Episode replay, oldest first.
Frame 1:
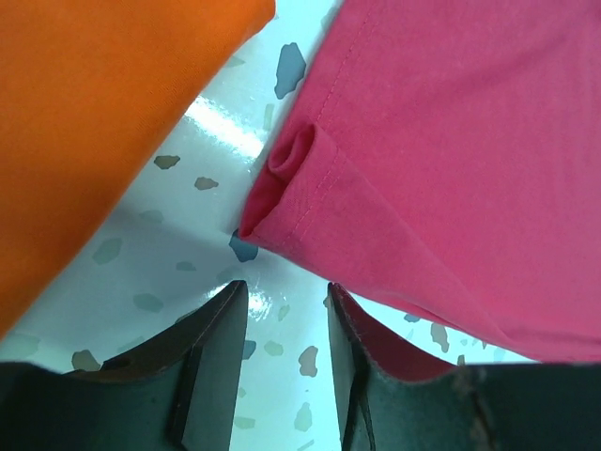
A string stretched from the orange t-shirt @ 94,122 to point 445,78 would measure 15.9 cm.
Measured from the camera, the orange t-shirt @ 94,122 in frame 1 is 9.2 cm away.
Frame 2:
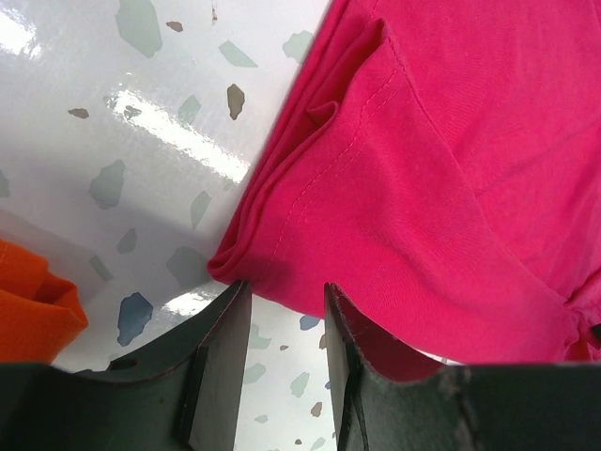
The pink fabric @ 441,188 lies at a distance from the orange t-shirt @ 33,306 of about 18.0 cm.
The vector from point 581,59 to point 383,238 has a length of 22.6 cm.
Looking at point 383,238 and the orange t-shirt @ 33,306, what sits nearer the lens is the orange t-shirt @ 33,306.
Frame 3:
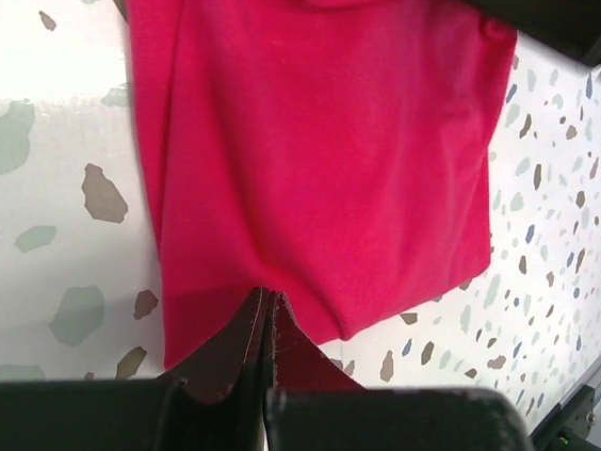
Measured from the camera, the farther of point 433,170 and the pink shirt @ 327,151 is point 433,170.
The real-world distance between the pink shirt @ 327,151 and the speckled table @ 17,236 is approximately 10.6 cm.
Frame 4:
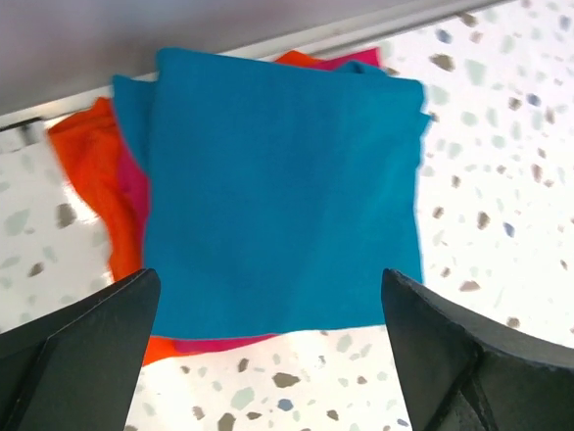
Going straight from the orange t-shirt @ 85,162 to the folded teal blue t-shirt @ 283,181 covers 14.4 cm.
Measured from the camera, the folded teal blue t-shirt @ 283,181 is 28.5 cm away.
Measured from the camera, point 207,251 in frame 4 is 27.0 cm away.
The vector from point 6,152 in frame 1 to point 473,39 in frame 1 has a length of 19.9 cm.
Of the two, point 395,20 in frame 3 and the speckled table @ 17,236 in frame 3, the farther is point 395,20 in frame 3.
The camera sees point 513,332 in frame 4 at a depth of 8.7 cm.
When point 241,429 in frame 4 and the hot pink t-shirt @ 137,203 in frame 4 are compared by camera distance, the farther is point 241,429 in frame 4.
